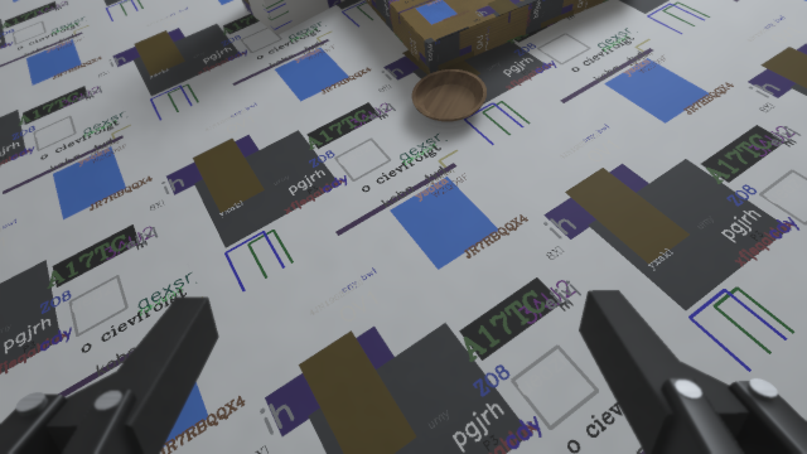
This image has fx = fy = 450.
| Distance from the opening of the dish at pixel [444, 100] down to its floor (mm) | 7 mm |
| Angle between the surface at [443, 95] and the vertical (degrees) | 90° |
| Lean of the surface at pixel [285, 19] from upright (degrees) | 0° |
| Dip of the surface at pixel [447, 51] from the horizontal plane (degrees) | 90° |
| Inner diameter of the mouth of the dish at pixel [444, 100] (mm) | 49 mm |
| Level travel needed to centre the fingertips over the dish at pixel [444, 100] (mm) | 211 mm |
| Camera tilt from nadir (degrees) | 34° |
